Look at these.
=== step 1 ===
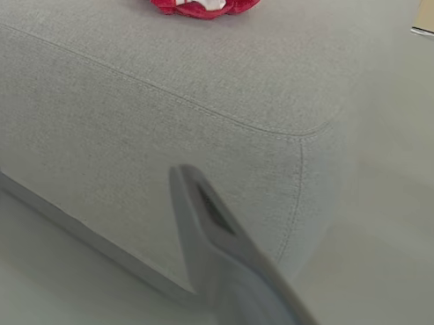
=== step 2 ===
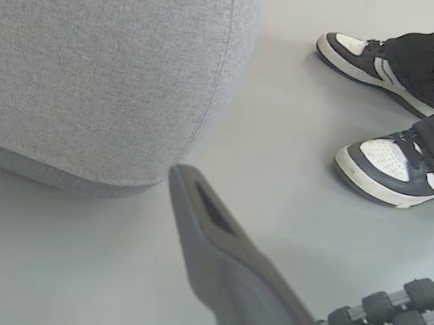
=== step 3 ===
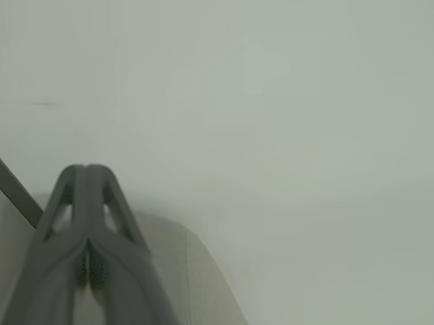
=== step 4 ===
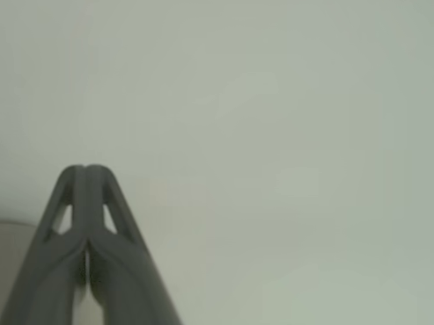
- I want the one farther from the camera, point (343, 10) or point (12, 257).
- point (12, 257)
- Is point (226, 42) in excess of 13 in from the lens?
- yes
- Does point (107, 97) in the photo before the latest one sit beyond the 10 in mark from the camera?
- yes
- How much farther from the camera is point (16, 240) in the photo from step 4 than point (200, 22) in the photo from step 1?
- 4.1 in
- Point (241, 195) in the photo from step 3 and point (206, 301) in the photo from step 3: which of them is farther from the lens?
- point (241, 195) in the photo from step 3
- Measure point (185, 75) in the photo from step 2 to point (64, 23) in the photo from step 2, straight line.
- around 3.7 in
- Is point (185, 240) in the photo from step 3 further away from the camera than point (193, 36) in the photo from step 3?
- yes
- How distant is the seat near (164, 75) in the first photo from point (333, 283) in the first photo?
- around 18.5 in
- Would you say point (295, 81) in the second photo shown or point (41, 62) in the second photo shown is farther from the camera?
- point (295, 81) in the second photo shown
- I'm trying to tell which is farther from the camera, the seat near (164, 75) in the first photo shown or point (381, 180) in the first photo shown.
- point (381, 180) in the first photo shown
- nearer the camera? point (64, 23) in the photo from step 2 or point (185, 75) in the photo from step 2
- point (64, 23) in the photo from step 2
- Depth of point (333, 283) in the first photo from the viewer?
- around 29.5 in
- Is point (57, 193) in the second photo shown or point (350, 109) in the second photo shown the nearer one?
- point (57, 193) in the second photo shown
